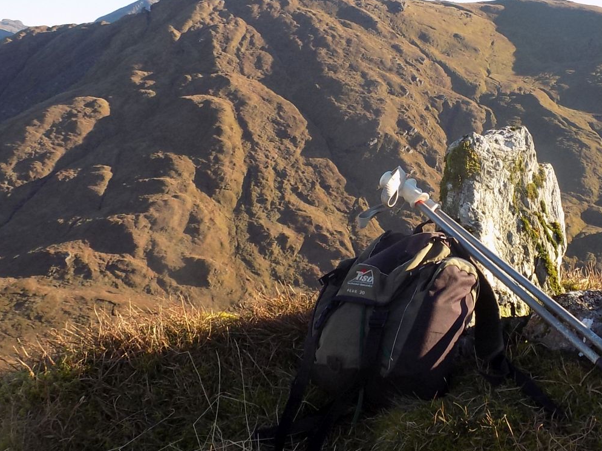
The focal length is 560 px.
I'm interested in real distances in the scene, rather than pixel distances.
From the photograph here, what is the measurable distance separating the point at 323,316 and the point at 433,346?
618mm

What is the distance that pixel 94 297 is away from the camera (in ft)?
117

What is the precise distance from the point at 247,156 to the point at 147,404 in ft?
152

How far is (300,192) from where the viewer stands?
47767 mm

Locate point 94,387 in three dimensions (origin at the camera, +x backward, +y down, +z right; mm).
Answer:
(-3473, 904, -1107)

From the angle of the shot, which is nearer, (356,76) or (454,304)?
(454,304)

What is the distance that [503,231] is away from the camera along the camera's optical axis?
4731 millimetres

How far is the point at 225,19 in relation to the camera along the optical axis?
66.6 meters

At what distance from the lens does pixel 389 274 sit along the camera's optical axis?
10.0 ft

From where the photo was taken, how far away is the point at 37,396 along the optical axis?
349 cm

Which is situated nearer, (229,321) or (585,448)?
(585,448)

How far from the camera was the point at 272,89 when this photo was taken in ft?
191

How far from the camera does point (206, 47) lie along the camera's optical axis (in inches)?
2394

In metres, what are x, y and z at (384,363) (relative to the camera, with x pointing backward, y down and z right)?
(-2.90, 0.72, 0.44)

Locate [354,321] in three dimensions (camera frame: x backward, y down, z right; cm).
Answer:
(-299, 51, 29)

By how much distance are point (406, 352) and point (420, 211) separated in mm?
1138

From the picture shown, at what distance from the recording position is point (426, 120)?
5433 centimetres

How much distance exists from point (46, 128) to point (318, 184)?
76.8ft

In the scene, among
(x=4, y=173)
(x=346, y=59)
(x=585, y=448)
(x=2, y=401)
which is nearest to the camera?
(x=585, y=448)

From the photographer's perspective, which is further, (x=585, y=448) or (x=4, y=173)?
(x=4, y=173)

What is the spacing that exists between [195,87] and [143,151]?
397 inches

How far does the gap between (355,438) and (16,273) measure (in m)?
40.7

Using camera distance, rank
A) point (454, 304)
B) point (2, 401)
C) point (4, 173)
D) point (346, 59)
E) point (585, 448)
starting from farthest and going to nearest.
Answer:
1. point (346, 59)
2. point (4, 173)
3. point (2, 401)
4. point (454, 304)
5. point (585, 448)
